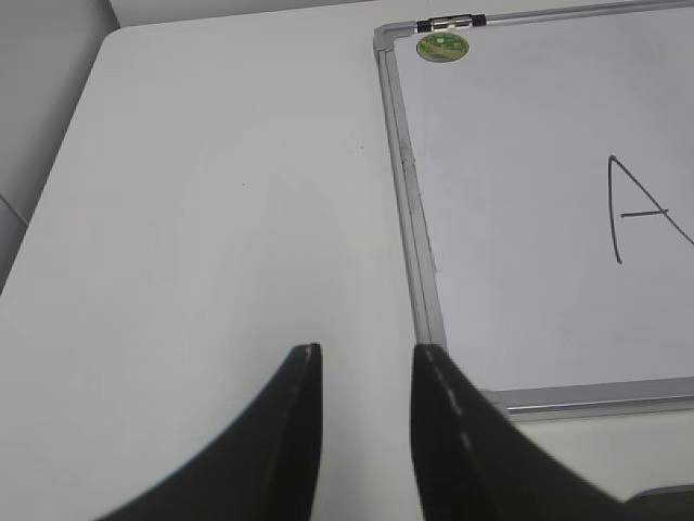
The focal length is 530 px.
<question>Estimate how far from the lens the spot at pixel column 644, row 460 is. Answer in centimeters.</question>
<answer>Roughly 31.0 cm.</answer>
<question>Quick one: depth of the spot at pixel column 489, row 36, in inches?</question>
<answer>22.8 in.</answer>
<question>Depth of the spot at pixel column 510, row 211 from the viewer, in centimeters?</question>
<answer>About 42.7 cm from the camera.</answer>
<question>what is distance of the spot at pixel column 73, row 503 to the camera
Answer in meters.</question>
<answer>About 0.319 m from the camera.</answer>
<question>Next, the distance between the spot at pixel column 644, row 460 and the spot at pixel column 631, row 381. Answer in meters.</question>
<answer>Somewhere around 0.047 m.</answer>
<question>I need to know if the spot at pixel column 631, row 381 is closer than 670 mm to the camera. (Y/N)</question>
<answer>Y</answer>
